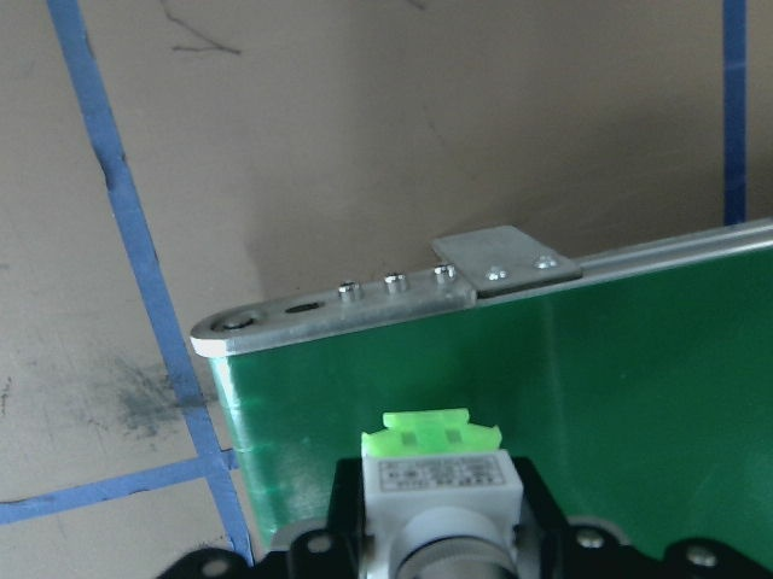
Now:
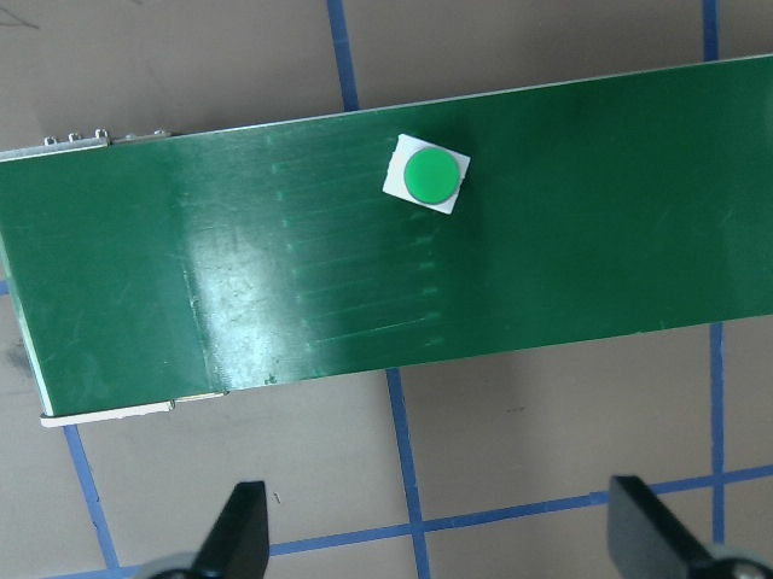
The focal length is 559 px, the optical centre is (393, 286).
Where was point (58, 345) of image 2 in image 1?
out of view
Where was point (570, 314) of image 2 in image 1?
out of view
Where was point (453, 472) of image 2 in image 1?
out of view
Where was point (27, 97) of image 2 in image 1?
[217, 174]
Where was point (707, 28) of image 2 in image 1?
out of view
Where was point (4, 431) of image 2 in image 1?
out of view
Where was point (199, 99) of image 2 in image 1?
[506, 167]
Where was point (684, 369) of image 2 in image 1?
out of view
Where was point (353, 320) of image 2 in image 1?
out of view
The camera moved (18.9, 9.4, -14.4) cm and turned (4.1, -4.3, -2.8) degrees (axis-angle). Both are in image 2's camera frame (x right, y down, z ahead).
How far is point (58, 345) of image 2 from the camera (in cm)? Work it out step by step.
Match in image 1: out of view, so can't triangulate
Estimated depth ≈ 32.6 cm
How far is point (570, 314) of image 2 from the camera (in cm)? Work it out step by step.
Match in image 1: out of view, so can't triangulate
Estimated depth ≈ 33.6 cm
